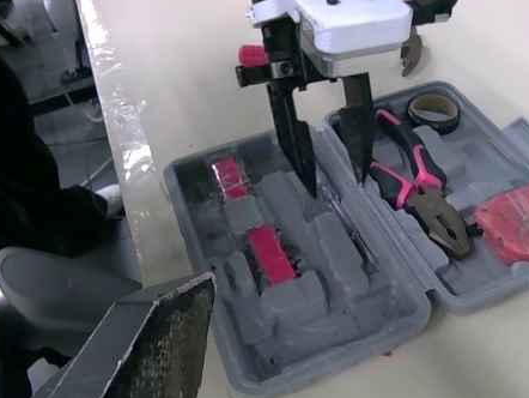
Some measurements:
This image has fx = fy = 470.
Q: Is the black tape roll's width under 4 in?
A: yep
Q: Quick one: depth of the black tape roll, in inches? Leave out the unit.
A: 14.9
